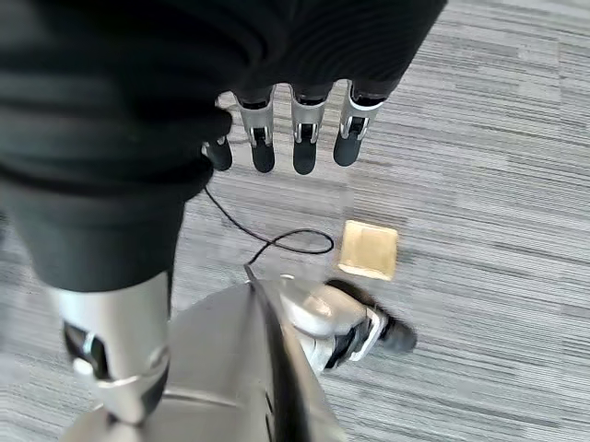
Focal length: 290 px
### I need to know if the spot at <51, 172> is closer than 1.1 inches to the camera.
No

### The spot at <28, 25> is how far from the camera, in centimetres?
The camera is 3.7 centimetres from the spot at <28, 25>.

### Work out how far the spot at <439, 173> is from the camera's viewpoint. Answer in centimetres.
Roughly 61.4 centimetres.

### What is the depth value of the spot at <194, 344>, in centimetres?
Its depth is about 13.3 centimetres.

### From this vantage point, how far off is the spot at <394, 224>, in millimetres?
I'd say 610 millimetres.

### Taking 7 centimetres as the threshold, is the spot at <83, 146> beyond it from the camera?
No

